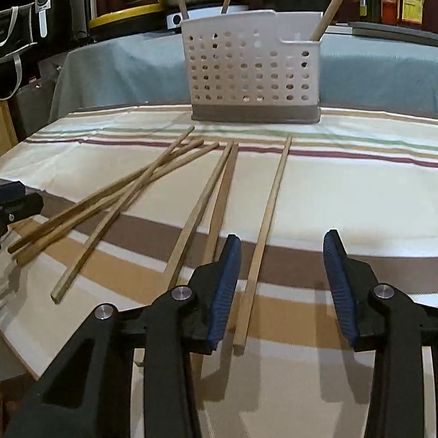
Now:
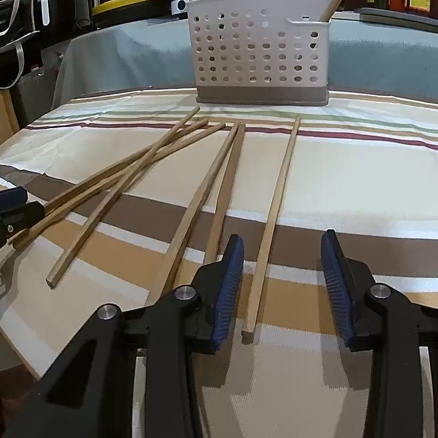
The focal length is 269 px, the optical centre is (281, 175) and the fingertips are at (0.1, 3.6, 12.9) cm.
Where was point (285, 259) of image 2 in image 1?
[276, 278]
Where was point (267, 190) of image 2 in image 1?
[258, 210]
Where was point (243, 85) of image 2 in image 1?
[236, 103]
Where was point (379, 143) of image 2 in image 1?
[367, 162]
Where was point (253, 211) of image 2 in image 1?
[244, 232]
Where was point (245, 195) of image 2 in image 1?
[237, 216]
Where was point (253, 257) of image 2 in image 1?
[244, 275]
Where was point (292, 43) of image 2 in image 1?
[284, 62]
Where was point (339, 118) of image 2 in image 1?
[330, 136]
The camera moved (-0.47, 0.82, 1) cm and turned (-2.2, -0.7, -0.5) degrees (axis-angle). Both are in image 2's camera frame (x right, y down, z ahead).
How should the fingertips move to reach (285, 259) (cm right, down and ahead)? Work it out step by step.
In image 1: (276, 278)
Lens distortion: small
Corrected for the turn = (276, 278) rotated by (2.2, 0.7, 0.5) degrees = (278, 266)
Disparity in x = 278 - 285 = -7 px, too small to triangulate
Estimated depth ≈ 13.7 cm
Right of the camera = (x - centre x) · depth / focal length = (285 - 281) · 13.7 / 269 = 0.2 cm
Down from the camera = (y - centre y) · depth / focal length = (259 - 175) · 13.7 / 269 = 4.3 cm
From the fingertips = (right, down, depth) - fingertips = (0.2, 4.3, 13.7) - (0.1, 3.6, 12.9) = (0.1, 0.7, 0.8) cm
Is that point where the fingertips would close? maybe
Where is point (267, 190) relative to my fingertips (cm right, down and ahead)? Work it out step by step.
In image 1: (258, 210)
Lens distortion: small
Corrected for the turn = (258, 210) rotated by (2.2, 0.7, 0.5) degrees = (261, 199)
Disparity in y = 199 - 190 = 9 px, too small to triangulate
Estimated depth ≈ 18.7 cm
Right of the camera = (x - centre x) · depth / focal length = (267 - 281) · 18.7 / 269 = -1.0 cm
Down from the camera = (y - centre y) · depth / focal length = (190 - 175) · 18.7 / 269 = 1.0 cm
From the fingertips = (right, down, depth) - fingertips = (-1.0, 1.0, 18.7) - (0.1, 3.6, 12.9) = (-1.1, -2.6, 5.8) cm
Is that point where the fingertips would close? no
